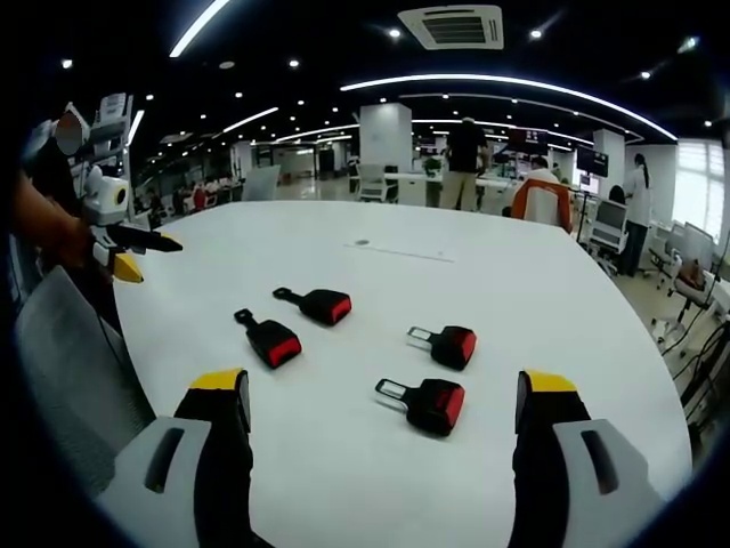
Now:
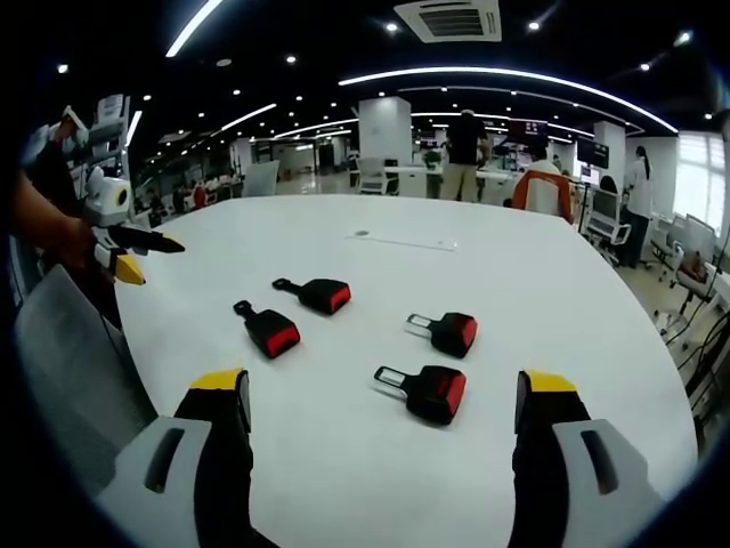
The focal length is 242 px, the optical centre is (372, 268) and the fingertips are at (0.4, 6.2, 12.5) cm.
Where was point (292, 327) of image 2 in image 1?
[294, 338]
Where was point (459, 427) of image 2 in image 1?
[457, 438]
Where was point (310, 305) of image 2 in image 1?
[311, 315]
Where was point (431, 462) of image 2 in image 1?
[430, 472]
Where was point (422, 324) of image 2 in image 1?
[422, 337]
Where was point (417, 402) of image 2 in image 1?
[417, 414]
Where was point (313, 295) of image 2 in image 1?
[314, 305]
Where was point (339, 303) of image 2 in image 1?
[340, 314]
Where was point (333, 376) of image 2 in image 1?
[335, 387]
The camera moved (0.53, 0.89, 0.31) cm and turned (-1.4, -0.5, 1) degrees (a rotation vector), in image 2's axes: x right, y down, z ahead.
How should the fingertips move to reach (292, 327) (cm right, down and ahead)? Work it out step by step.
Same point in image 1: (294, 338)
Lens distortion: small
Without the rotation = (294, 338) rotated by (1.4, 0.5, -1) degrees = (298, 333)
Disparity in x = 298 - 292 = 6 px, too small to triangulate
Depth: about 28.1 cm
Right of the camera: about -9.9 cm
Down from the camera: about 7.2 cm
Offset = (right, down, depth) - fingertips = (-9.9, 7.2, 28.1) - (0.4, 6.2, 12.5) = (-10.3, 1.0, 15.6) cm
Between the fingers? no
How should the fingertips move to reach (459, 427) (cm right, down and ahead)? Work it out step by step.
Same point in image 1: (457, 438)
Lens distortion: too large to triangulate
Depth: about 17.6 cm
Right of the camera: about 7.9 cm
Down from the camera: about 14.6 cm
Offset = (right, down, depth) - fingertips = (7.9, 14.6, 17.6) - (0.4, 6.2, 12.5) = (7.5, 8.4, 5.1) cm
Between the fingers? no
